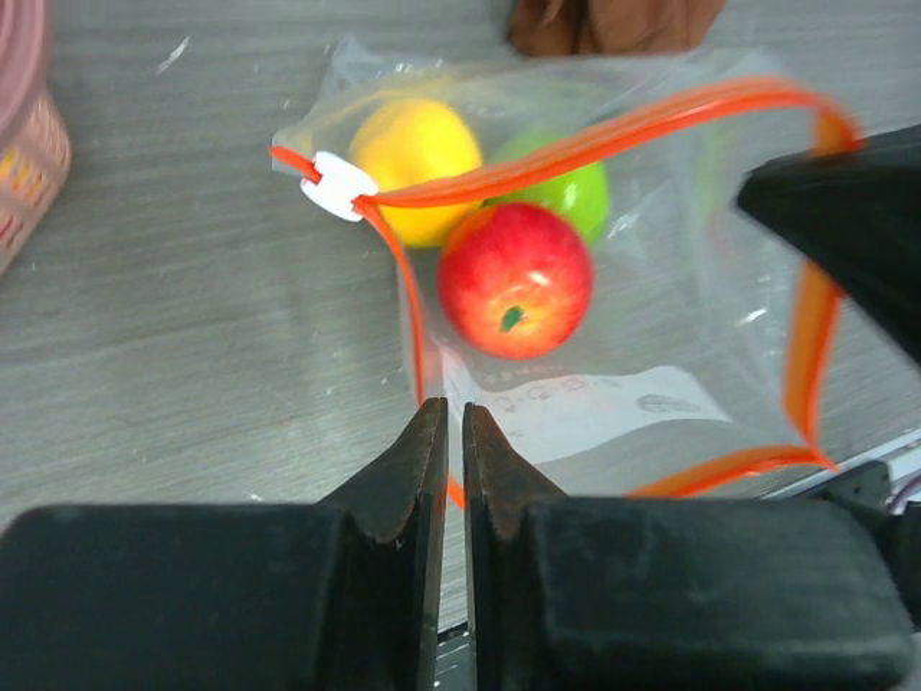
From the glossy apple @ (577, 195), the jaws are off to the left as seen in the photo.
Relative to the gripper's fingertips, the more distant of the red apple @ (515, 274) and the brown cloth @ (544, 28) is the brown cloth.
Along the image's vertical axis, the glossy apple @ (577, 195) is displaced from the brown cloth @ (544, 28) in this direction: down.
